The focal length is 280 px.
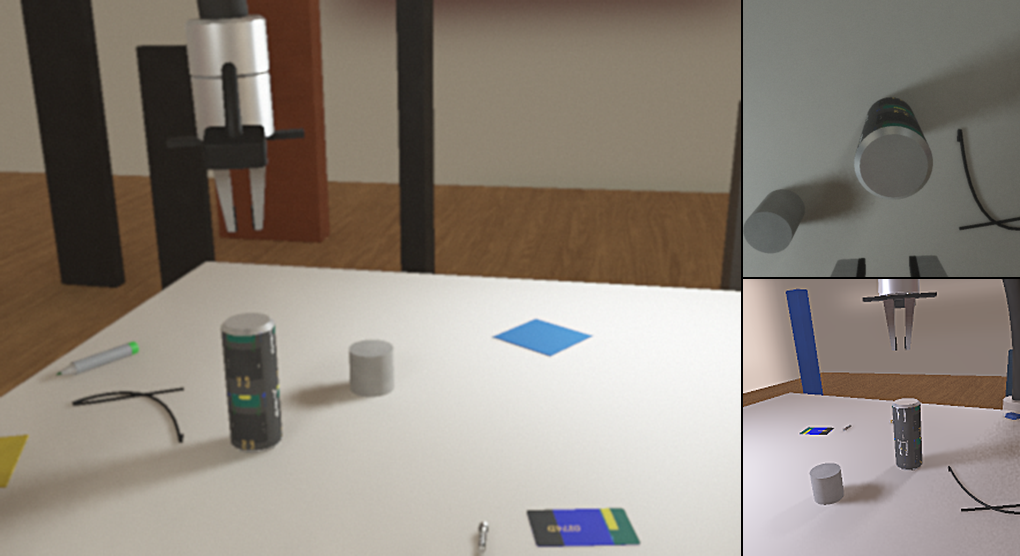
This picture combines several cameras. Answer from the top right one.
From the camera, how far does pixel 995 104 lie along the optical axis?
0.30 metres

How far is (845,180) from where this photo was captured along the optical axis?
13.13 inches

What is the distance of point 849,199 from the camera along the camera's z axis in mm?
341

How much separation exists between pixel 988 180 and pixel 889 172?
0.19m

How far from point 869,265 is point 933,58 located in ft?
0.90

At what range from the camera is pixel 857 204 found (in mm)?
343

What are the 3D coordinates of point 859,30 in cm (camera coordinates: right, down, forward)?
(-2.2, -11.0, 28.4)

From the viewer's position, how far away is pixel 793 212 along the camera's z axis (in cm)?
31.1

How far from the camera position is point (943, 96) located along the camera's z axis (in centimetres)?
30.2

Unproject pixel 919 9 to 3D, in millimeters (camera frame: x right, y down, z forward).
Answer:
(39, -130, 277)

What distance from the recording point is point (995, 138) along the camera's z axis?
31.5 centimetres

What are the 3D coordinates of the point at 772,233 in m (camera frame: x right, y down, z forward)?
(-0.116, 0.101, 0.298)

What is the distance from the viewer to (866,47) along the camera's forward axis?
0.29 m

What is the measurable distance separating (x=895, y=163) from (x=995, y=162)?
189 mm

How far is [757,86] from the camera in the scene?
0.30 metres

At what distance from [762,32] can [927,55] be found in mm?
171
